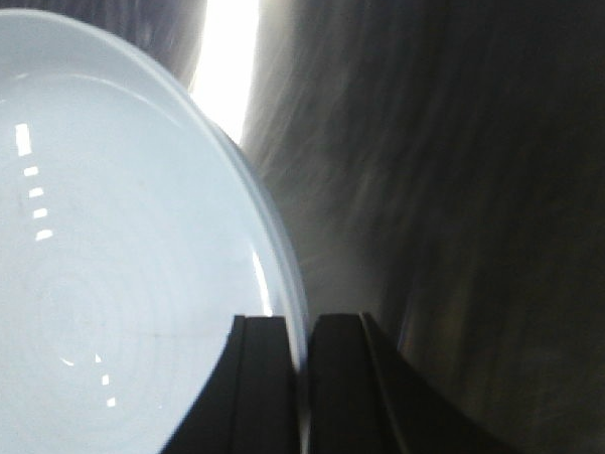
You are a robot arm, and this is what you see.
### How far from the surface at (69, 245) is the surface at (156, 147)? (in cm) Leave out the unit.
4.4

### Could you estimate how far the surface at (173, 401) is from the camera? (in cm) Leave out the unit.
14.7

### Need depth of the surface at (318, 35) from the camera. (in cm) Leave out the unit.
25.8

### From the camera's viewpoint, is the surface at (1, 178) closer in than the surface at (233, 417)?
No

### What is the distance between the camera and the surface at (156, 147)? (in cm) Leave out the unit.
13.9

### does the surface at (69, 245) sit further than 8 cm away from the lens
Yes

